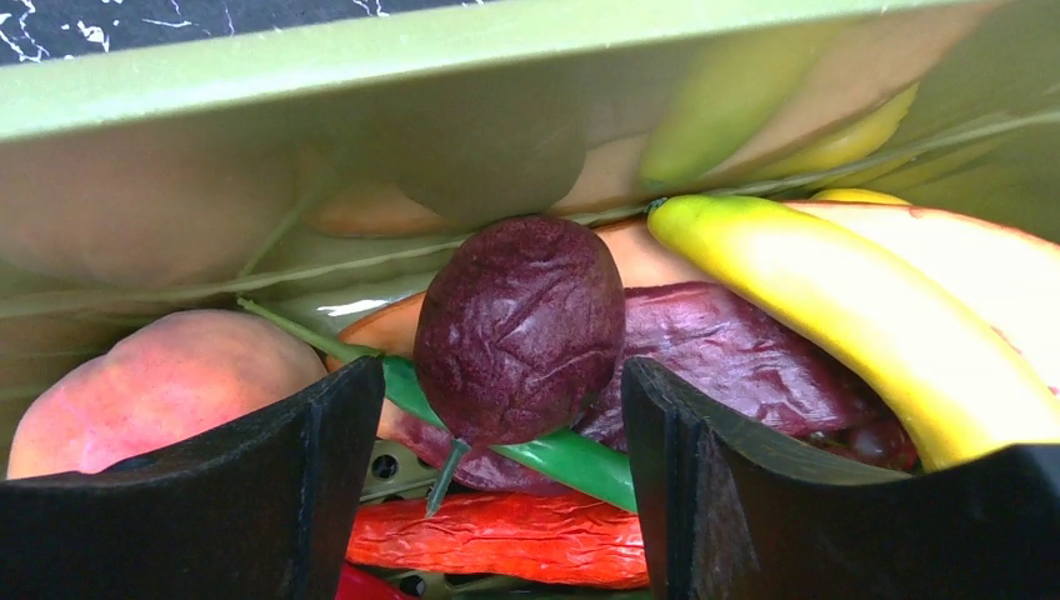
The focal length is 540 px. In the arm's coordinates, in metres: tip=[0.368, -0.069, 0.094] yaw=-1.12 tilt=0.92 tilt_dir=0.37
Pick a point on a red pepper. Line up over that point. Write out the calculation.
Red pepper: pixel (500, 541)
Spot straight below the gripper: (500, 367)
Error right in the image ≈ 0.003 m
Error up in the image ≈ -0.062 m
Image right, in the arm's axes = (cos(yaw), sin(yaw)) = (cos(-1.12), sin(-1.12)) = (0.436, -0.900)
Image up, in the arm's axes = (-sin(yaw), cos(yaw)) = (0.900, 0.436)
Move = error right · image right + error up · image up = 0.003 · (0.436, -0.900) + (-0.062) · (0.900, 0.436) = (-0.054, -0.030) m
New position = tip + move = (0.368, -0.069) + (-0.054, -0.030) = (0.314, -0.099) m
Distance to move = √((-0.054)² + (-0.030)²) = 0.062 m
Already lined up (within 0.02 m)? 0.062 ≥ 0.02, so no
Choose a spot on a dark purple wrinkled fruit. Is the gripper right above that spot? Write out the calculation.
Dark purple wrinkled fruit: pixel (519, 319)
Spot straight below the gripper: (500, 367)
Error right in the image ≈ 0.002 m
Error up in the image ≈ 0.013 m
Image right, in the arm's axes = (cos(yaw), sin(yaw)) = (cos(-1.12), sin(-1.12)) = (0.436, -0.900)
Image up, in the arm's axes = (-sin(yaw), cos(yaw)) = (0.900, 0.436)
Move = error right · image right + error up · image up = 0.002 · (0.436, -0.900) + 0.013 · (0.900, 0.436) = (0.013, 0.004) m
New position = tip + move = (0.368, -0.069) + (0.013, 0.004) = (0.381, -0.065) m
Distance to move = √(0.013² + 0.004²) = 0.014 m
Lined up (within 0.02 m)? 0.014 < 0.02, so yes
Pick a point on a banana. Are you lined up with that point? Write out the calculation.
Banana: pixel (850, 314)
Spot straight below the gripper: (500, 367)
Error right in the image ≈ 0.090 m
Error up in the image ≈ 0.014 m
Image right, in the arm's axes = (cos(yaw), sin(yaw)) = (cos(-1.12), sin(-1.12)) = (0.436, -0.900)
Image up, in the arm's axes = (-sin(yaw), cos(yaw)) = (0.900, 0.436)
Move = error right · image right + error up · image up = 0.090 · (0.436, -0.900) + 0.014 · (0.900, 0.436) = (0.052, -0.075) m
New position = tip + move = (0.368, -0.069) + (0.052, -0.075) = (0.420, -0.144) m
Distance to move = √(0.052² + (-0.075)²) = 0.091 m
Lined up (within 0.02 m)? 0.091 ≥ 0.02, so no
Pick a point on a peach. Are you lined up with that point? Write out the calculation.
Peach: pixel (150, 381)
Spot straight below the gripper: (500, 367)
Error right in the image ≈ -0.087 m
Error up in the image ≈ -0.002 m
Image right, in the arm's axes = (cos(yaw), sin(yaw)) = (cos(-1.12), sin(-1.12)) = (0.436, -0.900)
Image up, in the arm's axes = (-sin(yaw), cos(yaw)) = (0.900, 0.436)
Move = error right · image right + error up · image up = -0.087 · (0.436, -0.900) + (-0.002) · (0.900, 0.436) = (-0.040, 0.077) m
New position = tip + move = (0.368, -0.069) + (-0.040, 0.077) = (0.328, 0.008) m
Distance to move = √((-0.040)² + 0.077²) = 0.087 m
Lined up (within 0.02 m)? 0.087 ≥ 0.02, so no
